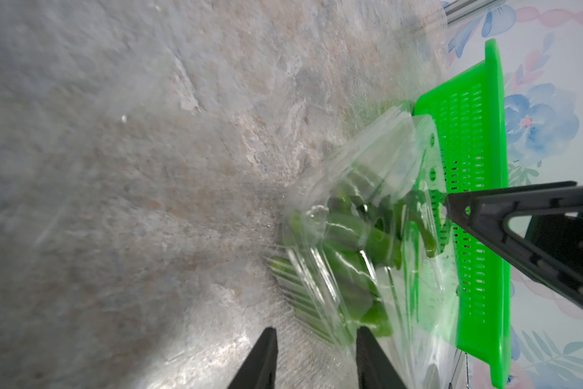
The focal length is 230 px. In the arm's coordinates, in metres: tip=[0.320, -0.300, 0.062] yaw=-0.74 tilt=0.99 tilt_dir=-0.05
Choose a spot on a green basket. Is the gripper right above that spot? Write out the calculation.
Green basket: at (463, 106)
Where the gripper would land: (251, 309)
Offset right in the picture ≈ 0.230 m
Offset up in the picture ≈ 0.171 m
Picture right, in the arm's axes = (cos(yaw), sin(yaw)) = (cos(-0.74), sin(-0.74)) = (0.738, -0.674)
Picture up, in the arm's axes = (-sin(yaw), cos(yaw)) = (0.674, 0.738)
Move = offset right × picture right + offset up × picture up = 0.230 × (0.738, -0.674) + 0.171 × (0.674, 0.738) = (0.285, -0.029) m
Target = tip + move = (0.320, -0.300) + (0.285, -0.029) = (0.605, -0.329) m
Length of the move = √(0.285² + (-0.029)²) = 0.286 m
Lined up (within 0.02 m)? 0.286 ≥ 0.02, so no
